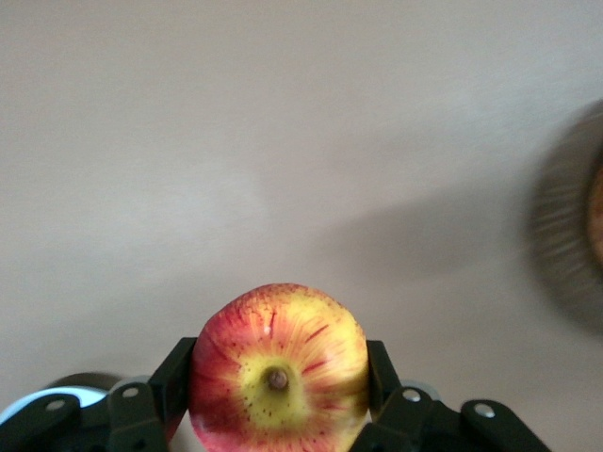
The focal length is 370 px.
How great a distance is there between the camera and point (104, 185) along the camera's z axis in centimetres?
35.8

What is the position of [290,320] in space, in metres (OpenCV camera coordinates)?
(-0.005, 0.031, 0.126)

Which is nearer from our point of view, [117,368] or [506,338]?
[506,338]

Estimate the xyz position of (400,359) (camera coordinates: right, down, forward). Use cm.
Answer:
(9.7, 13.0, 36.6)

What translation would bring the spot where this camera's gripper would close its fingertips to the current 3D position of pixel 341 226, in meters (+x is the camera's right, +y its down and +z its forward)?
(0.046, -0.066, 0.187)

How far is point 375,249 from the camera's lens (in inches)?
13.88

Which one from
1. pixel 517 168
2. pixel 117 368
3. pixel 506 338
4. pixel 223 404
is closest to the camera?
pixel 223 404

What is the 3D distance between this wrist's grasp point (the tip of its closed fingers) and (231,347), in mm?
47

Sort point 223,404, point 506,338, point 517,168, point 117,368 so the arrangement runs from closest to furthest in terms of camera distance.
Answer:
point 223,404
point 517,168
point 506,338
point 117,368

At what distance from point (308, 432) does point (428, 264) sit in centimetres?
26.3

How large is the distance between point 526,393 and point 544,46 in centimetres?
32.9

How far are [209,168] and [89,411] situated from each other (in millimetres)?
268

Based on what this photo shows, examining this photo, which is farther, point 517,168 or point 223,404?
point 517,168

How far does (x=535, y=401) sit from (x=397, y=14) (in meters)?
0.397

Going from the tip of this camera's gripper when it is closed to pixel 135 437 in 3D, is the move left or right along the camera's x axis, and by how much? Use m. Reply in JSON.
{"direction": "left", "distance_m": 0.030}

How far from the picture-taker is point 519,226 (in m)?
0.342

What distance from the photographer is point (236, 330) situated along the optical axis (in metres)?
0.127

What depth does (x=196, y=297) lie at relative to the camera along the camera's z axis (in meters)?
0.369

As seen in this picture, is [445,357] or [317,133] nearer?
[317,133]

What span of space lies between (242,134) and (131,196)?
0.416ft

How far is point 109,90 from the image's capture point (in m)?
0.345

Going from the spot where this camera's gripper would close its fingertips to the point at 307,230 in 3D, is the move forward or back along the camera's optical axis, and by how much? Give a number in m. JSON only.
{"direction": "forward", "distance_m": 0.189}

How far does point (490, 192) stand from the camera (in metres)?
0.339

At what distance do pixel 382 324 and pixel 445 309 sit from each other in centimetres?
6.2

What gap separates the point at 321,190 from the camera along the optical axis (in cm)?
34.8

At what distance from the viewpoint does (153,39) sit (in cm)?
33.7

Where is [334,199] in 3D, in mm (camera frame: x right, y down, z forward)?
(29, -29, 348)
